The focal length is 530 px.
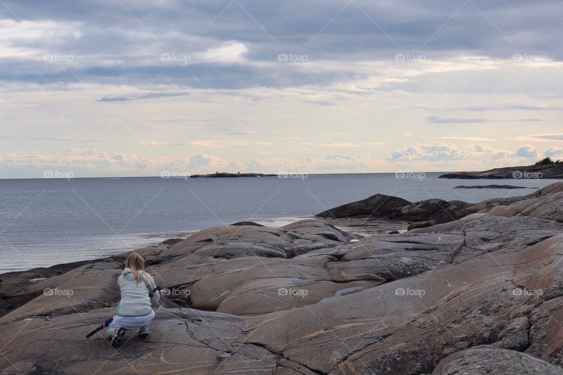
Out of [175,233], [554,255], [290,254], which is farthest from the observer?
[175,233]

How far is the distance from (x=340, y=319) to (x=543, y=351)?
3.78 metres

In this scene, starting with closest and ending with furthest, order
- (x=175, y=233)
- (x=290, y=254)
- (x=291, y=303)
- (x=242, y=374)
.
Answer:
(x=242, y=374)
(x=291, y=303)
(x=290, y=254)
(x=175, y=233)

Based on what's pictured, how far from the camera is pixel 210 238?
25.2 m

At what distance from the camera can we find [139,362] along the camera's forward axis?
347 inches

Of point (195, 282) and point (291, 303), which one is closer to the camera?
point (291, 303)

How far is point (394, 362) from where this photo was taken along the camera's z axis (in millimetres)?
8250

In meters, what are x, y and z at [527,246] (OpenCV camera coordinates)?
(6.12, 1.47, 13.18)

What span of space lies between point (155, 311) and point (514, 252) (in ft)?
27.1

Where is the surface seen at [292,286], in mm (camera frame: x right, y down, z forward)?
(312, 2713, 14461)

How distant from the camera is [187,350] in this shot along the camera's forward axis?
30.1 feet

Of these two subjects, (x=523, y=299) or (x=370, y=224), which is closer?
(x=523, y=299)

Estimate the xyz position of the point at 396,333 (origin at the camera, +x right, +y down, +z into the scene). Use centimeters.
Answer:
(199, 252, 916)

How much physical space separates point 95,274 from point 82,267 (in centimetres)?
572

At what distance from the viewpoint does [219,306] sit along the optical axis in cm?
1471

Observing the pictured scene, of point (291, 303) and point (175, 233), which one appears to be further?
point (175, 233)

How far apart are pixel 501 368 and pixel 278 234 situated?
20070mm

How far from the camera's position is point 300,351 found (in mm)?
9117

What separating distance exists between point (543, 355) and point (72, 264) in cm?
2325

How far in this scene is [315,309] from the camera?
1079cm

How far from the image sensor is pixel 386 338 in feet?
29.7

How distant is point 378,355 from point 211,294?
8284 millimetres

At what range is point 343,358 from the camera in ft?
28.5
